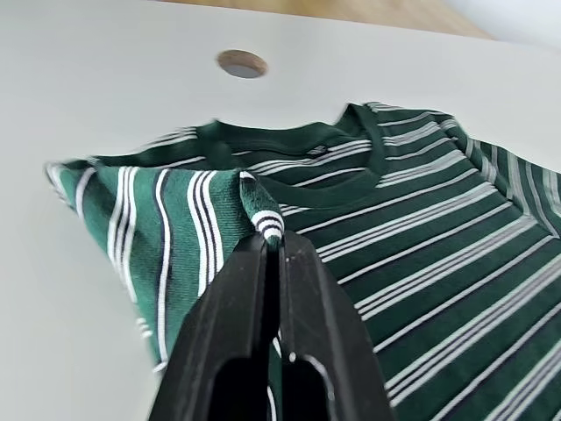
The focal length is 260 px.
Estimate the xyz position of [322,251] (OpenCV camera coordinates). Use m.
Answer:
(0.024, 0.015, 0.159)

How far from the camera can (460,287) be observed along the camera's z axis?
16.7 centimetres

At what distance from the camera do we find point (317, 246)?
161 millimetres

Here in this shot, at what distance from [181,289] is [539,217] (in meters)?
0.290

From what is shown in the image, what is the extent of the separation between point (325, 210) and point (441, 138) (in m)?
0.157

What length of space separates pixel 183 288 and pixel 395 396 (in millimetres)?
110

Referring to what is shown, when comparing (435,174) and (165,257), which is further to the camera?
(435,174)

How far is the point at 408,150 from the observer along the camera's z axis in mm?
232

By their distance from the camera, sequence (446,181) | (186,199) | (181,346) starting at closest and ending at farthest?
1. (181,346)
2. (186,199)
3. (446,181)

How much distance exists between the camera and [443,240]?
7.28 inches

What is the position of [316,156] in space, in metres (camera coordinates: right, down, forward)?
(0.026, -0.053, 0.199)

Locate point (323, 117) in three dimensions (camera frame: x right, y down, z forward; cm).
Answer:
(3.5, -9.5, 23.2)

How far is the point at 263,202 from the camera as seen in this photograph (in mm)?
100

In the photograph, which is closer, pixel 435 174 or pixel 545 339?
pixel 545 339

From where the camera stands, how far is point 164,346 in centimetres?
10.8

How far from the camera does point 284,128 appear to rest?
0.213 metres

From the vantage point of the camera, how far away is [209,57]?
0.239m

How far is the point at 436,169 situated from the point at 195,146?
0.195 meters

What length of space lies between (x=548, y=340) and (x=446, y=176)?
0.433 ft

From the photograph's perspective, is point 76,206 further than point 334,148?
No

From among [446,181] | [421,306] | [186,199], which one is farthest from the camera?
[446,181]

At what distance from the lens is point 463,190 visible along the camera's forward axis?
0.220 meters

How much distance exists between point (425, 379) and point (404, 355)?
0.045 feet
